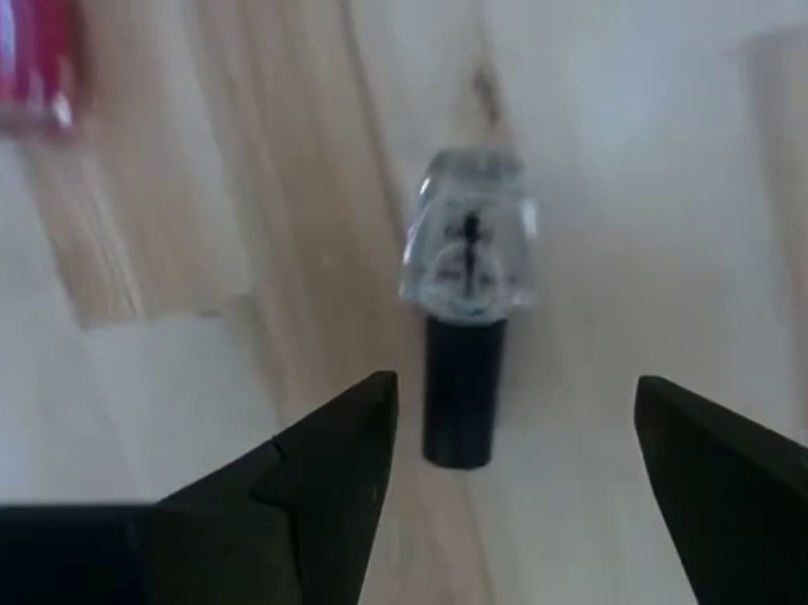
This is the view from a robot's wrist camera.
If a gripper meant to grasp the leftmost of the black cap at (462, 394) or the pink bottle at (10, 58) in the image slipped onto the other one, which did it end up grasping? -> The black cap
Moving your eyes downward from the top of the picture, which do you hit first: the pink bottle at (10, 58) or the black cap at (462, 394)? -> The pink bottle
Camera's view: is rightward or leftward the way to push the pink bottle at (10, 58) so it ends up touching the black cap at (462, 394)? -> Rightward
